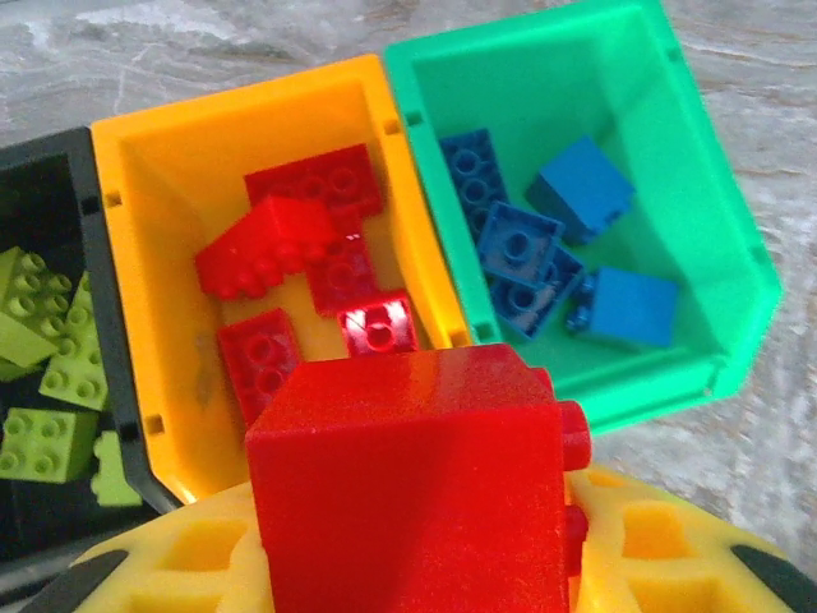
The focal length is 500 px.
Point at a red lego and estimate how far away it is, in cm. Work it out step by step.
Location: (259, 348)
Edges: (230, 379), (297, 356)
Size in the image = √((297 − 230)² + (379 − 356)²) = 71 px
Physical size ≈ 3.2 cm
Distance from the camera = focal length × physical size ÷ size in the image = 500 × 3.2 ÷ 71 = 22.5 cm
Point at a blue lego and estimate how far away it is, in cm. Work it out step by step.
Location: (580, 188)
Edges: (551, 160), (609, 225)
Size in the image = √((609 − 551)² + (225 − 160)²) = 87 px
Physical size ≈ 4.3 cm
Distance from the camera = focal length × physical size ÷ size in the image = 500 × 4.3 ÷ 87 = 24.7 cm
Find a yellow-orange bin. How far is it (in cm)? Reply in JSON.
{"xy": [174, 162], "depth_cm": 22.1}
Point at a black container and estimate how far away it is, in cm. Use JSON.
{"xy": [52, 522], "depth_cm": 24.6}
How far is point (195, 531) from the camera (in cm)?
6.7
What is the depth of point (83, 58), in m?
0.29
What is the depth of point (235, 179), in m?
0.25
